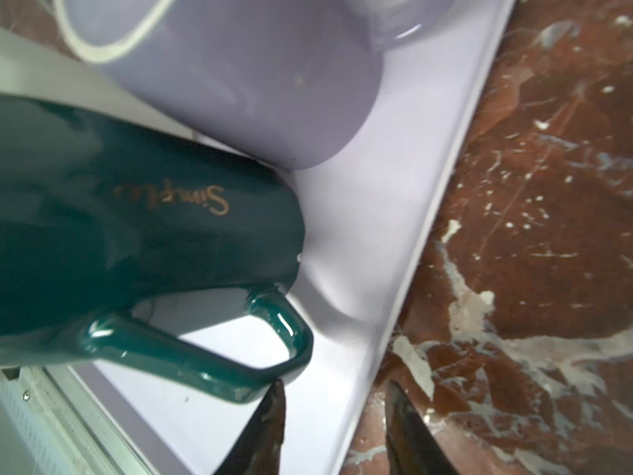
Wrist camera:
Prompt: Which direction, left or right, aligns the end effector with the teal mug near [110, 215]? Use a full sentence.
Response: To bring the tool in line with the teal mug, nudge it left.

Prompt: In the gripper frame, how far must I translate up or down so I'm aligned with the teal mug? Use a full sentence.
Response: The gripper-frame vertical offset from the gripper line to the teal mug comes out to 6.2cm up.

